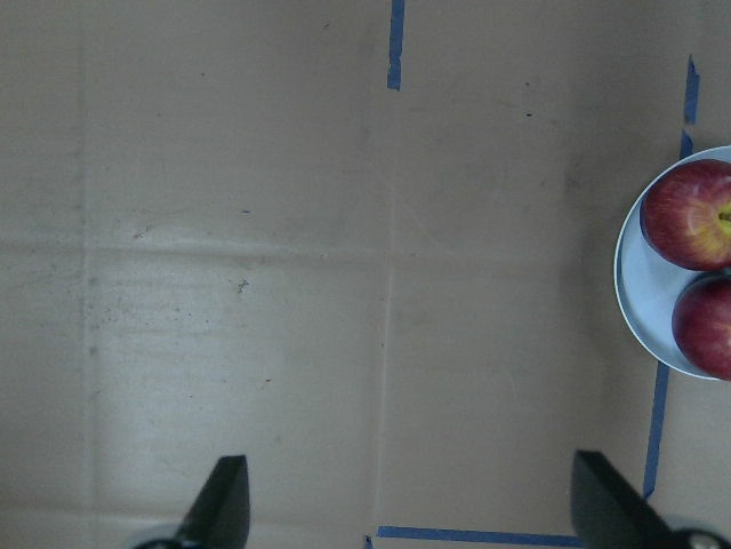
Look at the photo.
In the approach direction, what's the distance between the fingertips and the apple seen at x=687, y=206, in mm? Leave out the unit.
205

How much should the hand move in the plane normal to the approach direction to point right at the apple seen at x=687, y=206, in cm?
right: 19.9, up: 8.4

